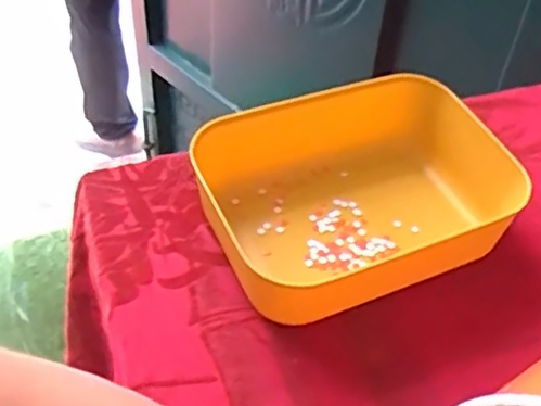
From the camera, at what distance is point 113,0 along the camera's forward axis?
1734 mm

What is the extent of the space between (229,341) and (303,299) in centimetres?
5.9

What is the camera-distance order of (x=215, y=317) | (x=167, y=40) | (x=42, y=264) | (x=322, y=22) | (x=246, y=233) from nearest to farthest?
(x=215, y=317) < (x=246, y=233) < (x=322, y=22) < (x=167, y=40) < (x=42, y=264)

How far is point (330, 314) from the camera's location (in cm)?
40.3

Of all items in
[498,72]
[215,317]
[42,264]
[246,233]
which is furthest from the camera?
[42,264]

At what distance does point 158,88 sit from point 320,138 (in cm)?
86.1

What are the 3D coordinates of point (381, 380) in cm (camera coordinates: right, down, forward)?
(6.3, 10.1, 38.9)

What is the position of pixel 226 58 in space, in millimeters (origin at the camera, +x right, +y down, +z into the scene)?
(-71, -231, 1103)

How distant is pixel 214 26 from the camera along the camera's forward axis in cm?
104.8

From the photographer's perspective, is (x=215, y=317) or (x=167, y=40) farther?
(x=167, y=40)

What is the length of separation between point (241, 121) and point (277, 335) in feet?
0.46

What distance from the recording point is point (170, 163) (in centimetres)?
49.5

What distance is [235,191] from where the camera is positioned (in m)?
0.47

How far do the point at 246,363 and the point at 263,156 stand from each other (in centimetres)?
14.6

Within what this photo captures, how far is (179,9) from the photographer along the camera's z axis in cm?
116.8

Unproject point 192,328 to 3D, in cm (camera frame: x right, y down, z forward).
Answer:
(-4.6, 7.3, 40.6)

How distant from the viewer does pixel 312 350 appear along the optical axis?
0.40 meters

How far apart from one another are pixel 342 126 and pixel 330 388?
186 mm

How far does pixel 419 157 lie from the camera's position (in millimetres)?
499

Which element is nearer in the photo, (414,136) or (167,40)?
(414,136)

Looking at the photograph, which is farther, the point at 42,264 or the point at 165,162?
the point at 42,264

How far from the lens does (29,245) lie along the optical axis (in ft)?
4.83
